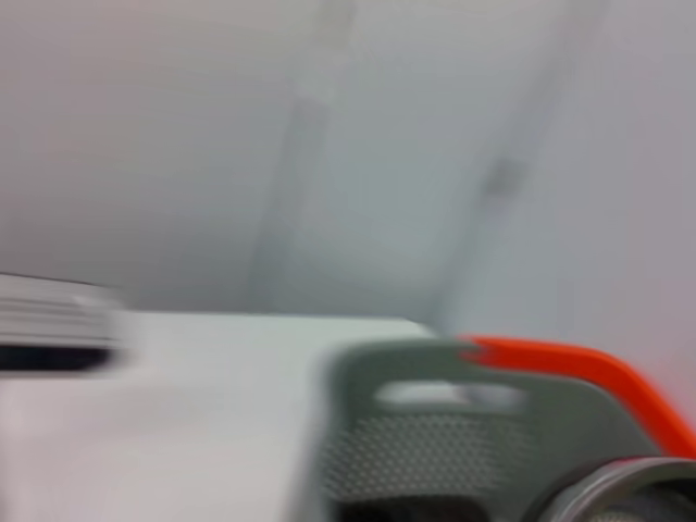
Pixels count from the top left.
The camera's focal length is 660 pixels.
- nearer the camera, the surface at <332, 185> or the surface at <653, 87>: the surface at <653, 87>
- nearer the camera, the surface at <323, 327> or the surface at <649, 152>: the surface at <649, 152>
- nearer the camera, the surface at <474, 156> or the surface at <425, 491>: the surface at <425, 491>
